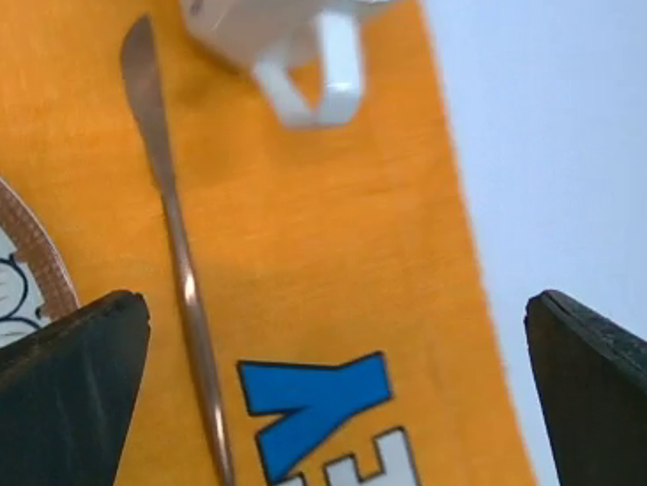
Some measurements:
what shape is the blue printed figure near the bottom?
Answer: it's shaped like the letter y.
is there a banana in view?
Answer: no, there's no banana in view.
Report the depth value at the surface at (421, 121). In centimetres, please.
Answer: 36.7 centimeters.
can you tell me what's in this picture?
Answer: a copper-colored knife lies on an orange mat with printed letters, with part of a white cup at the top, the edge of a plate on the left and dark gripper fingers at the sides.
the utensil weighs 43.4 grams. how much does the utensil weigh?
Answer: it weighs 43.4 grams.
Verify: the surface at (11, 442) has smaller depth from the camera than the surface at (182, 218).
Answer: Yes.
